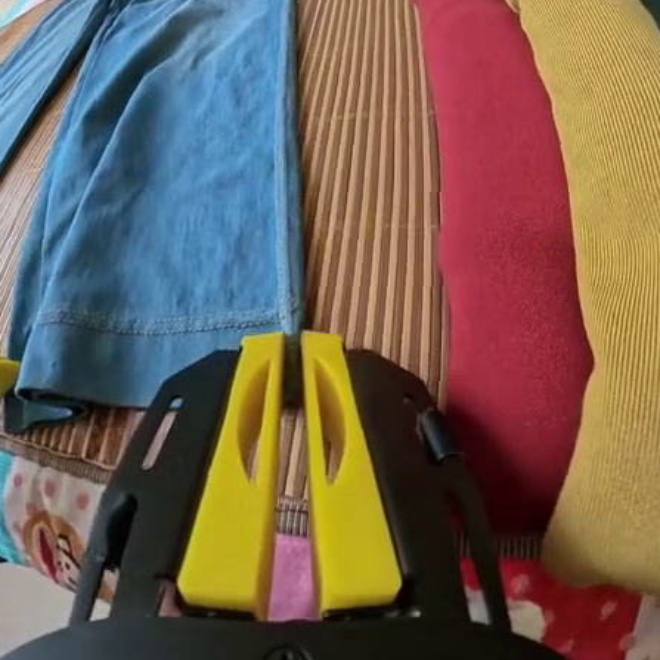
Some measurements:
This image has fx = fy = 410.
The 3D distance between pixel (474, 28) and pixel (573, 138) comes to 10.8 cm.
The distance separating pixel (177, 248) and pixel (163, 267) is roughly 1.5 cm.
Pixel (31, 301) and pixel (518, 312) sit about 29.0 cm from each other.
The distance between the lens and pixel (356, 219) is 22.2 cm.
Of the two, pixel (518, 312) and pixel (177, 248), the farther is pixel (177, 248).
